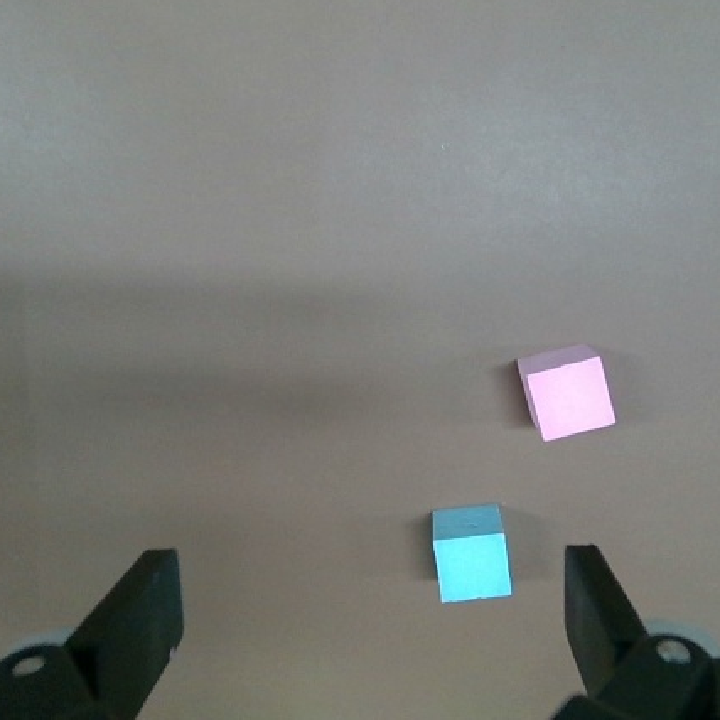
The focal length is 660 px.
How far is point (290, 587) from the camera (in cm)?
62.3
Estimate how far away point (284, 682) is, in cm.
63.8
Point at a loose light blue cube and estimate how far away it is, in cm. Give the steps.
Position in the image: (471, 552)
Endpoints: (466, 508), (475, 599)
Apparent span = √((475 - 466)² + (599 - 508)²) = 91 px
True span ≈ 7.7 cm
Depth = focal length · true span / apparent span = 660 · 7.7 / 91 = 55.8 cm
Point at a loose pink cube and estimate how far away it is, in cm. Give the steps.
Position in the image: (564, 393)
Endpoints: (556, 349), (578, 433)
Apparent span = √((578 - 556)² + (433 - 349)²) = 87 px
True span ≈ 7.5 cm
Depth = focal length · true span / apparent span = 660 · 7.5 / 87 = 56.9 cm
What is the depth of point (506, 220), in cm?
56.9
